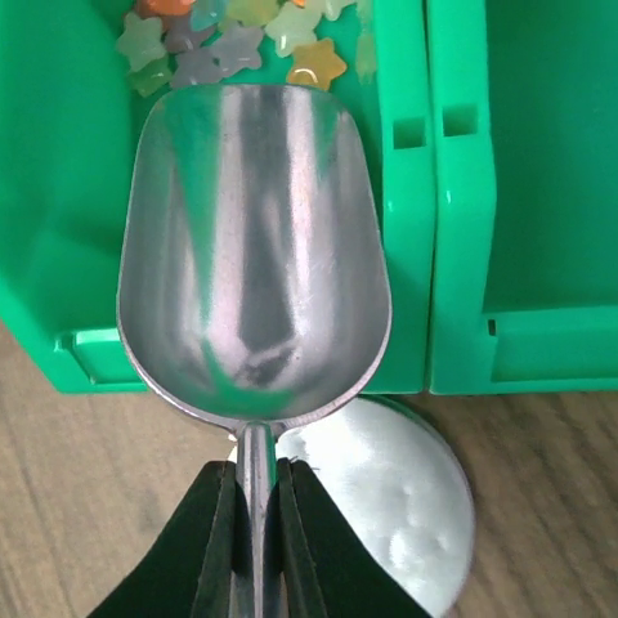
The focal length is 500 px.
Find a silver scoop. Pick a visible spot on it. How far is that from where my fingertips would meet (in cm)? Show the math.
Where the fingertips would meet: pixel (255, 490), depth ≈ 9.5 cm
Silver scoop: pixel (254, 290), depth ≈ 11.5 cm
Forward = object depth - fingertip depth = 11.5 - 9.5 = 2.0 cm
Right of the fingertips ≈ 0.0 cm
Down from the fingertips ≈ -3.9 cm
Straight-line distance = √(forward² + right² + down²) = √(2.0² + 0.0² + (-3.9)²) = 4.4 cm
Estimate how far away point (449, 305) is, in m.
0.117
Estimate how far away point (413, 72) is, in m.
0.107
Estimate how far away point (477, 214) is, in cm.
9.9
